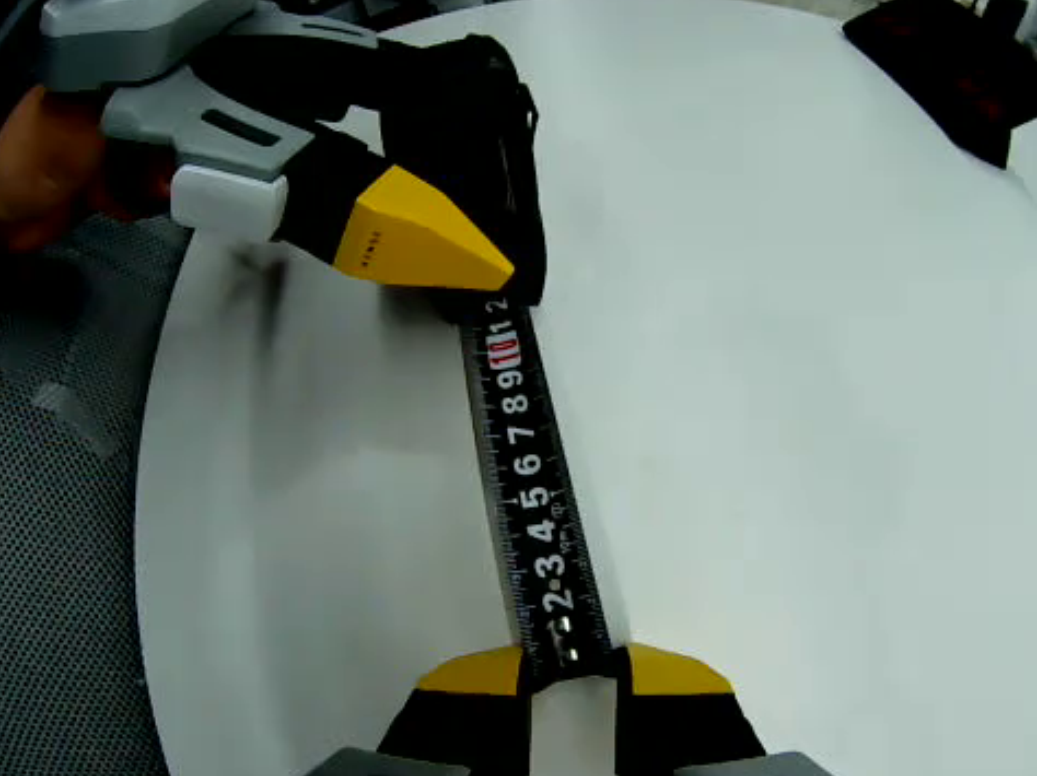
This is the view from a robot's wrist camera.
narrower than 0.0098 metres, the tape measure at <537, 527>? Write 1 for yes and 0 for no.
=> 0
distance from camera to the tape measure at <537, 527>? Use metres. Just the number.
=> 0.116
